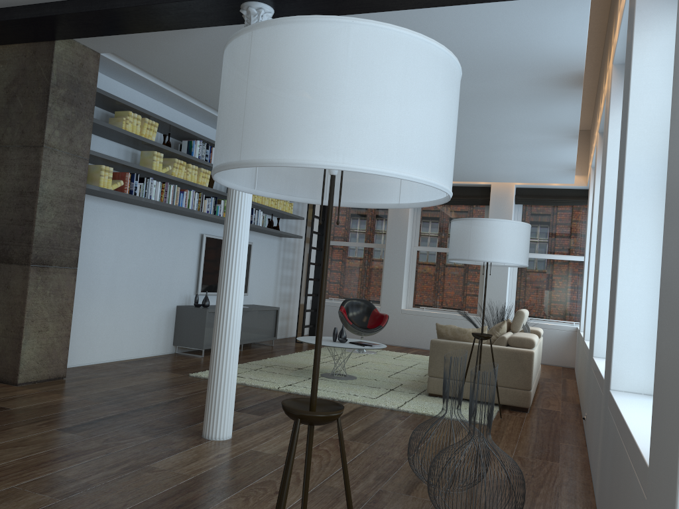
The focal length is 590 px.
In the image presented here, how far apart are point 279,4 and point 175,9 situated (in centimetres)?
78

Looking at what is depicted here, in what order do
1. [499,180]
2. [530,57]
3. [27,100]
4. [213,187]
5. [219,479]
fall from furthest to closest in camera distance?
1. [499,180]
2. [213,187]
3. [27,100]
4. [530,57]
5. [219,479]

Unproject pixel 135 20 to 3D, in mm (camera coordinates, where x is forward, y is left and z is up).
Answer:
(4369, 1515, 1741)

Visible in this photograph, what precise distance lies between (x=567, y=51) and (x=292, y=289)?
6927mm

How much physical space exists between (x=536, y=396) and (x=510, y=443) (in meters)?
2.34

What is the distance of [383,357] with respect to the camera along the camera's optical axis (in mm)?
8695

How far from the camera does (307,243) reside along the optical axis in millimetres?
9890

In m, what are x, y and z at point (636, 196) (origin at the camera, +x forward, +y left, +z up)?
(2.91, -1.47, 0.29)

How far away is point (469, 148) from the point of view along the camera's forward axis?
7845 millimetres

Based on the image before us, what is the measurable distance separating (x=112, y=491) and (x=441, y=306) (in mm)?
8488

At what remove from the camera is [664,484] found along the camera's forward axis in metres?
1.33

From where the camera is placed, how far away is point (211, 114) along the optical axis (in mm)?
7233

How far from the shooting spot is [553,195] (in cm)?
1014

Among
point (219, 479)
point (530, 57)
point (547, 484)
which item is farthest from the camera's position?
point (530, 57)

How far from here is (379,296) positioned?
11.2 meters

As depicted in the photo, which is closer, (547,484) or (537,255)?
(547,484)

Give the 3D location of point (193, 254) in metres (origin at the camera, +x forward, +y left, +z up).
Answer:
(7.68, 1.91, 0.00)

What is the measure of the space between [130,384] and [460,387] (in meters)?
3.30

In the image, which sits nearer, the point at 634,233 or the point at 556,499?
the point at 634,233

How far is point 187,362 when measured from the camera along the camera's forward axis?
6.83 meters

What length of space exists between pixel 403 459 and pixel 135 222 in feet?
14.1

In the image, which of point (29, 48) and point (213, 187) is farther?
point (213, 187)

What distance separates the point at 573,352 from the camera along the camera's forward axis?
9611mm
